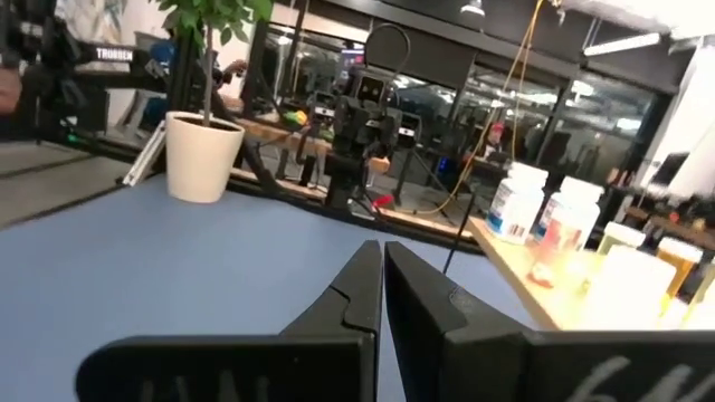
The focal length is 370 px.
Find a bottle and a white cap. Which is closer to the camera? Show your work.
Bottle: pixel (517, 200), depth ~ 38.5 cm
White cap: pixel (631, 236), depth ~ 28.8 cm
Comparison: 28.8 < 38.5
Answer: white cap
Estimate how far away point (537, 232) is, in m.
0.439
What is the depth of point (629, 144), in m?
4.349
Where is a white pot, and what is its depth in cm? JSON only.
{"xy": [202, 146], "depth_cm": 60.9}
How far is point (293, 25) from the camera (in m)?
4.279
